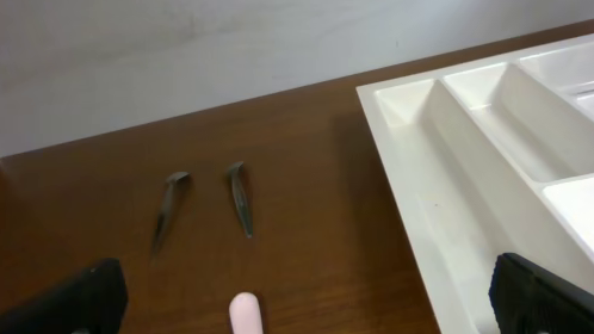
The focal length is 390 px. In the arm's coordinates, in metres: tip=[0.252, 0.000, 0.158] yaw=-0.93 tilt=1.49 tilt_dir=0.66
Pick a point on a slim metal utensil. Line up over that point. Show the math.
Slim metal utensil: at (234, 169)
Where the gripper would land: below the picture
Error right in the picture ~ -0.129 m
Error up in the picture ~ 0.308 m
Picture right, in the arm's axes = (cos(yaw), sin(yaw)) = (cos(-0.93), sin(-0.93)) = (0.598, -0.802)
Picture up, in the arm's axes = (-sin(yaw), cos(yaw)) = (0.802, 0.598)
Move = error right * picture right + error up * picture up = -0.129 * (0.598, -0.802) + 0.308 * (0.802, 0.598) = (0.170, 0.288) m
New position = tip + move = (0.252, 0.000) + (0.170, 0.288) = (0.422, 0.288) m
Distance to move = sqrt(0.170**2 + 0.288**2) = 0.334 m
Lined up to begin with (within 0.02 m)? 0.334 >= 0.02, so no
